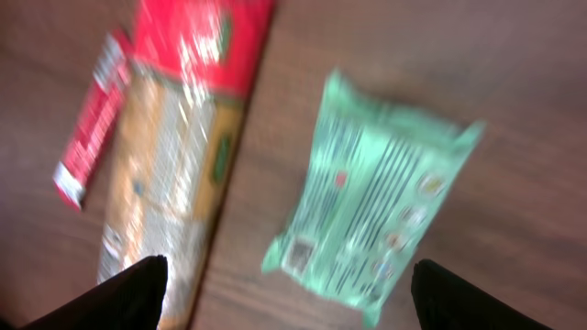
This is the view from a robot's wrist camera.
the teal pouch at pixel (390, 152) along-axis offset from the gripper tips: 6.4 centimetres
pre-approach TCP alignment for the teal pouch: 4.8 centimetres to the right, 1.5 centimetres up
